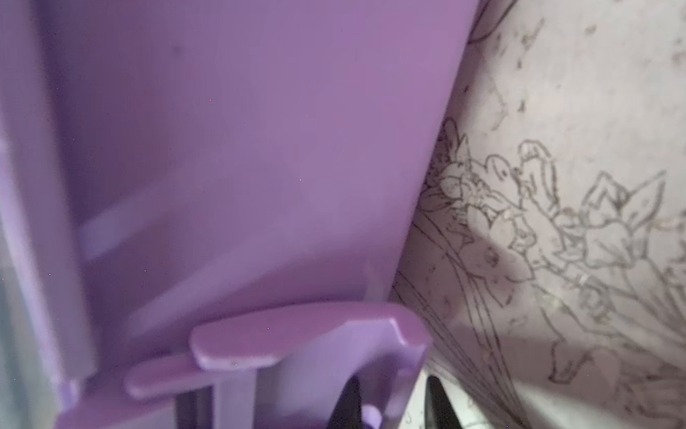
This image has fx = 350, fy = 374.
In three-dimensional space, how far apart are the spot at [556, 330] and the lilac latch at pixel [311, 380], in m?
I get 0.061 m.
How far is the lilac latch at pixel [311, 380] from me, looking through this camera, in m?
Close to 0.093 m.
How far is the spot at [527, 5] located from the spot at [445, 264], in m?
~0.064 m
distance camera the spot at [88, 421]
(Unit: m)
About 0.068 m from the camera.
